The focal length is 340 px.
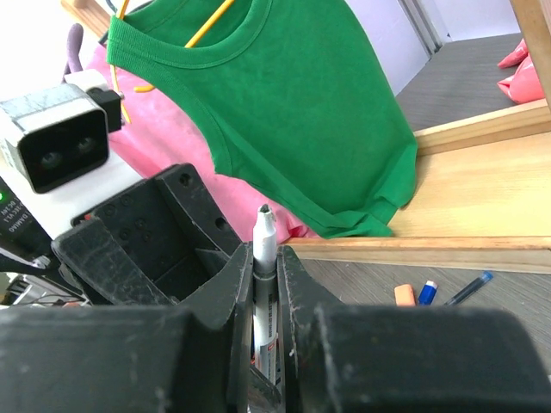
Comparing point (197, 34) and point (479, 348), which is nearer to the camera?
point (479, 348)

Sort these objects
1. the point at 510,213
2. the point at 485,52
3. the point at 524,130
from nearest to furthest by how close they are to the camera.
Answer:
the point at 510,213 < the point at 524,130 < the point at 485,52

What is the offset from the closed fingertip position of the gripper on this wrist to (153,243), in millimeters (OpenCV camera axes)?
(-64, 1, 41)

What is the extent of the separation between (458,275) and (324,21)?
371 mm

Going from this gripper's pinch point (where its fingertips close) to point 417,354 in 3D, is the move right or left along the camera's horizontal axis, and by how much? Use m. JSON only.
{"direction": "right", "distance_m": 0.016}

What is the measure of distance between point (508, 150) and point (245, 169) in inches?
15.08

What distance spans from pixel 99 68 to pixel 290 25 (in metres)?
0.273

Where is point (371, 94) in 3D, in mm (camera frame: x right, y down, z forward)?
(148, -171, 496)

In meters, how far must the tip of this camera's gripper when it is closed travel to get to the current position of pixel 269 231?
0.035

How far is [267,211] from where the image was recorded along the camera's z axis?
118 mm

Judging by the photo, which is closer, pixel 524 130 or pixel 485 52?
pixel 524 130

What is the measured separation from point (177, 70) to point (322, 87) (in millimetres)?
192

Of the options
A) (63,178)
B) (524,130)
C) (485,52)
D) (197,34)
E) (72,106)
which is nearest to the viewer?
(72,106)

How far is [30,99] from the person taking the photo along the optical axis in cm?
15.4

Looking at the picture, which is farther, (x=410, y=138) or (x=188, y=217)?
(x=410, y=138)

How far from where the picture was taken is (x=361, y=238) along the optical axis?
1.687 ft

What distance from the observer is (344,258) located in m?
0.572

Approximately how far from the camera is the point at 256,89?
0.426 metres

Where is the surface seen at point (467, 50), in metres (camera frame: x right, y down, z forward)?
(0.425, -0.346, 0.722)

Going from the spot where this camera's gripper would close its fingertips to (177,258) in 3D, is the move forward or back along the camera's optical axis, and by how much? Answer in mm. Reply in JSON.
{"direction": "forward", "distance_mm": 51}

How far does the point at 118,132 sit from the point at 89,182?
35.4 cm

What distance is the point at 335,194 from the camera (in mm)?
538

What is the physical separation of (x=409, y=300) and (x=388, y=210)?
17.4 centimetres

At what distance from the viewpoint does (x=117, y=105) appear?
17.7cm

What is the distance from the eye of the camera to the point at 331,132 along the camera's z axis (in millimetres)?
488

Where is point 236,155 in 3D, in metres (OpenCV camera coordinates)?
(-0.045, -0.072, 0.441)

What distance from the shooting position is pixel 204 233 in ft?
0.609
